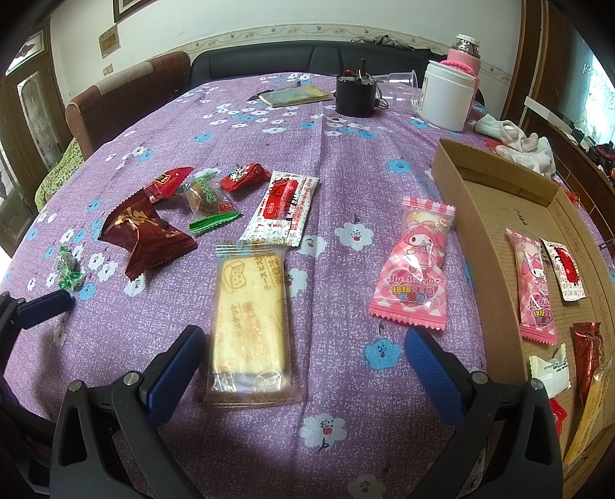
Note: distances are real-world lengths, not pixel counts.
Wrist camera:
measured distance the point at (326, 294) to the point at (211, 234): 89 mm
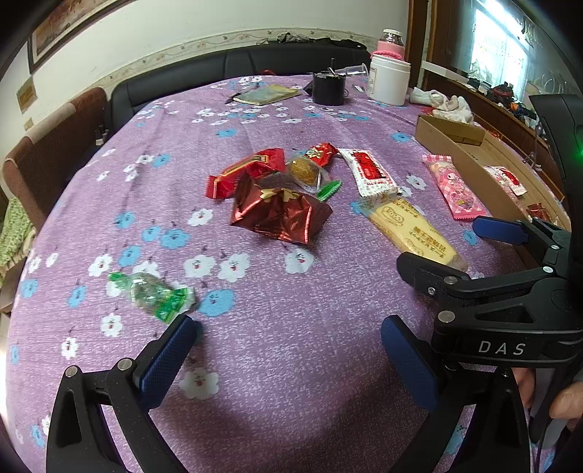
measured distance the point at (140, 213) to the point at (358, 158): 206 mm
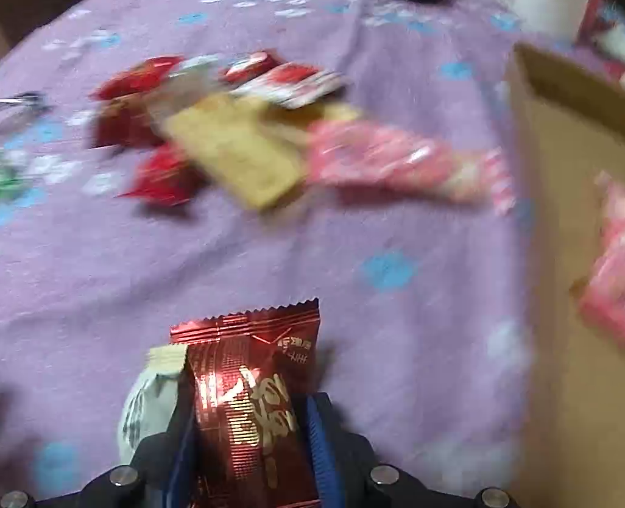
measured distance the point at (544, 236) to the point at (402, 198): 75 mm
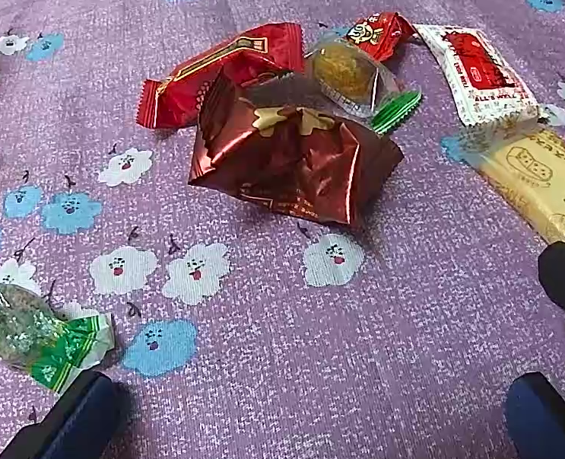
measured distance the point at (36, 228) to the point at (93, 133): 50 mm
